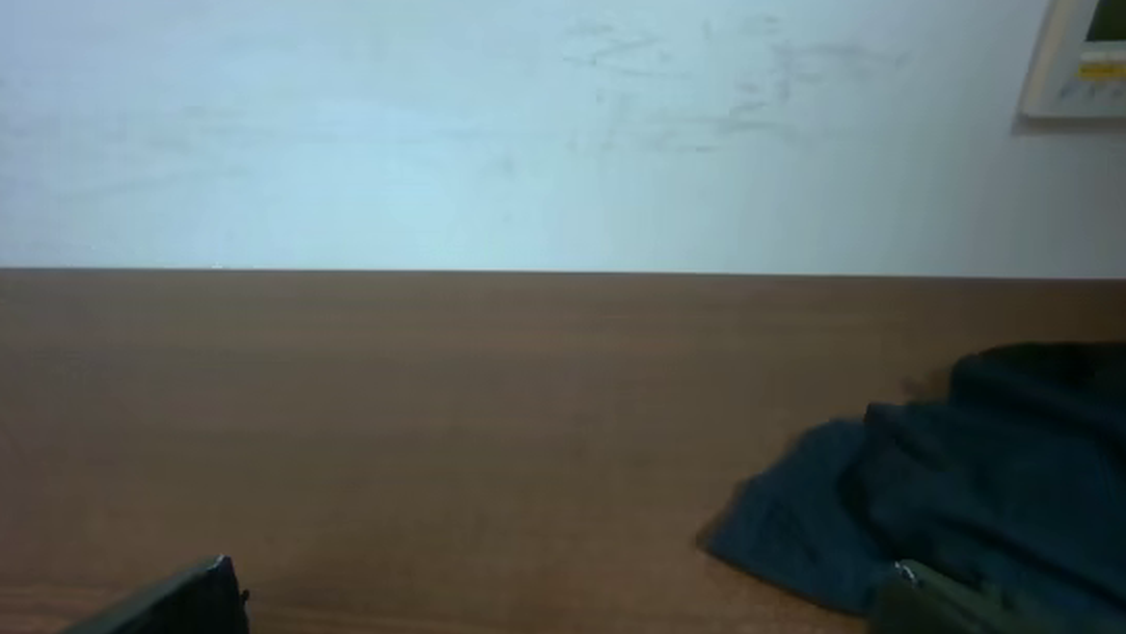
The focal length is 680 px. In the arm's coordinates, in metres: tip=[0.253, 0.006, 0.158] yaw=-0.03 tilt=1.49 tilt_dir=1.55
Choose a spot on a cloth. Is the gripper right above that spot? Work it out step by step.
Cloth: at (1041, 483)
Spot straight below the gripper: below the picture
Gap right in the picture ≈ 0.227 m
Gap up in the picture ≈ 0.184 m
Picture right, in the arm's axes = (cos(yaw), sin(yaw)) = (cos(-0.03), sin(-0.03)) = (1.000, -0.030)
Picture up, in the arm's axes = (-sin(yaw), cos(yaw)) = (0.030, 1.000)
Move = gap right × picture right + gap up × picture up = 0.227 × (1.000, -0.030) + 0.184 × (0.030, 1.000) = (0.233, 0.177) m
New position = tip + move = (0.253, 0.006) + (0.233, 0.177) = (0.486, 0.183) m
Length of the move = √(0.233² + 0.177²) = 0.293 m
Lined up (within 0.02 m)? 0.293 ≥ 0.02, so no
